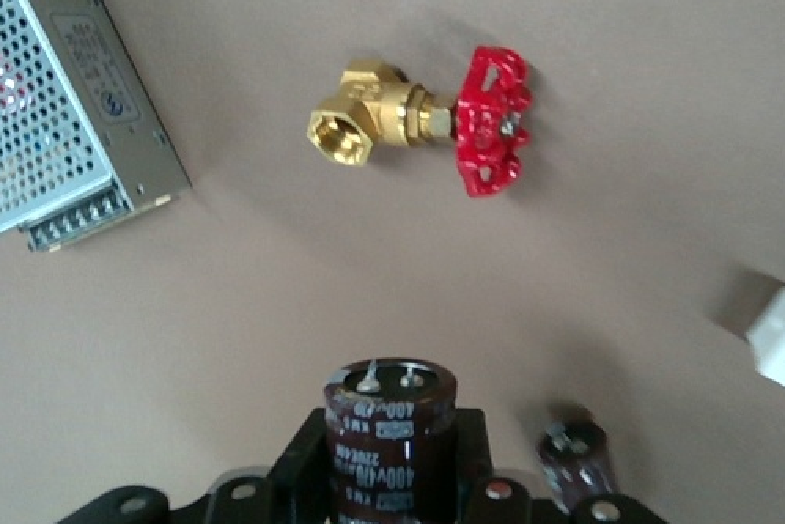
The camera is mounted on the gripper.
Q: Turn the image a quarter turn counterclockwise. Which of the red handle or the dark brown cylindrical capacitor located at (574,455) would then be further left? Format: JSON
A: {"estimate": "the red handle"}
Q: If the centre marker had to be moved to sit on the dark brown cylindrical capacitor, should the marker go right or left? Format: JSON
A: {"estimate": "right"}
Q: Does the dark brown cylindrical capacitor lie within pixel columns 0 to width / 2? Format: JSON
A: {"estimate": "no"}
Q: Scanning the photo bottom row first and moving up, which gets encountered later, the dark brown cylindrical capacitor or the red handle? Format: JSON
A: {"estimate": "the red handle"}
